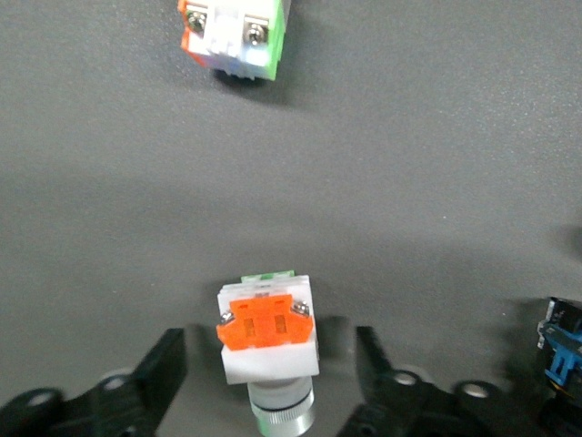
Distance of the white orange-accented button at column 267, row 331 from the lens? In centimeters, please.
13.4 cm
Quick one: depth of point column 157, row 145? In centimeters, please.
14.9 cm
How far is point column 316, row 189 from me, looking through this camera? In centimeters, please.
15.1 cm
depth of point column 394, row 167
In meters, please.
0.149 m
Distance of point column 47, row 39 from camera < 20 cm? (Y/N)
Y
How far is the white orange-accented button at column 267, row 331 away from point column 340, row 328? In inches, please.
1.7 in
